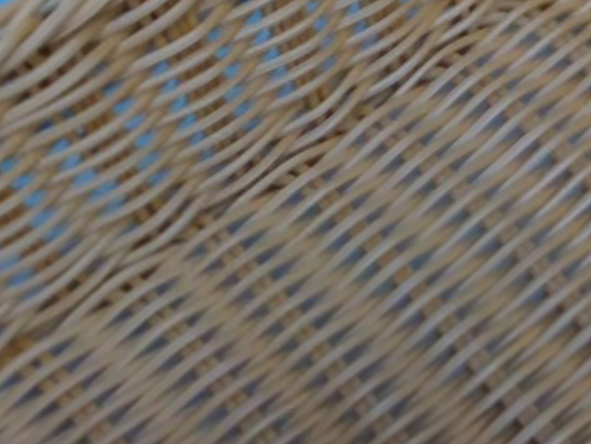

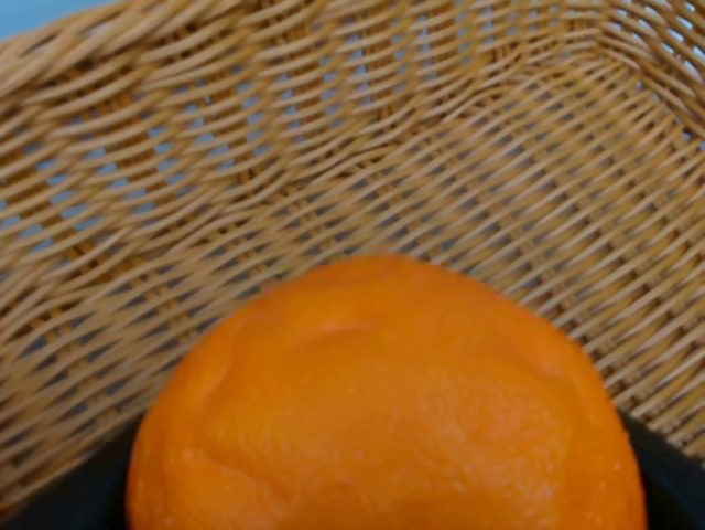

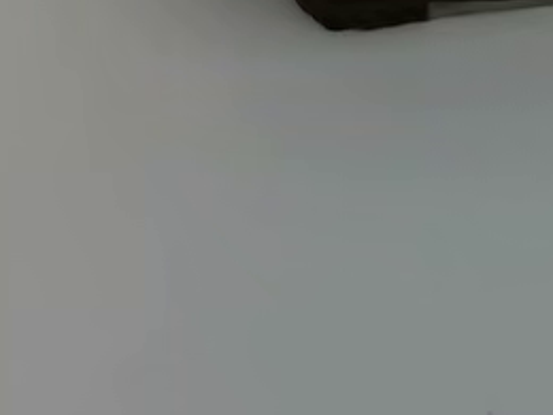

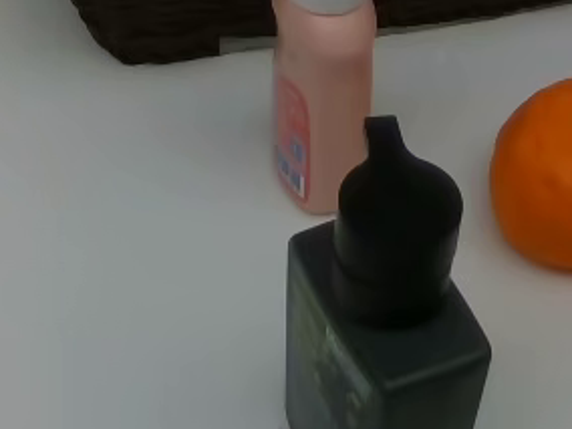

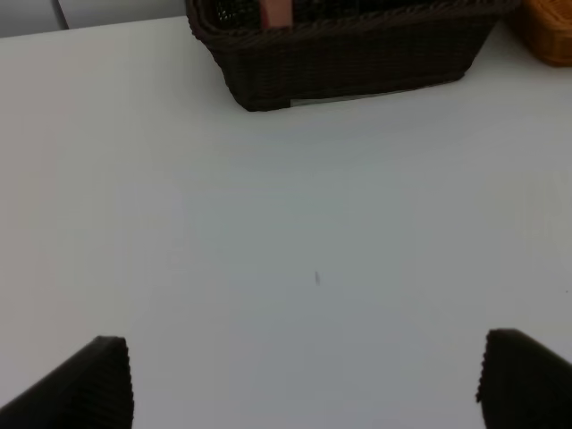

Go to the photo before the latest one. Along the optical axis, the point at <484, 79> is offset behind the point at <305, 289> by 19.8cm.
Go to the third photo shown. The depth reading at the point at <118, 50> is 54.3cm.
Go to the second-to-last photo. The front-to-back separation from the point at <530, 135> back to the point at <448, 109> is 6.8cm.
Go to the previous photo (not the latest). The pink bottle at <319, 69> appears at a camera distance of 42.6cm.
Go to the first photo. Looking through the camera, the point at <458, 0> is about 24.1cm away.
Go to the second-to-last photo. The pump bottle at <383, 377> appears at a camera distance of 29.8cm.
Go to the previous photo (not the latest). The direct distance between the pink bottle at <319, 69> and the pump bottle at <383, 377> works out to 15.7cm.
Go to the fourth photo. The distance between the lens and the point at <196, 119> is 51.1cm.
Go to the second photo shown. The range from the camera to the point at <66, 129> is 14.6cm.
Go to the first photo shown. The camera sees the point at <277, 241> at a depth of 22.5cm.
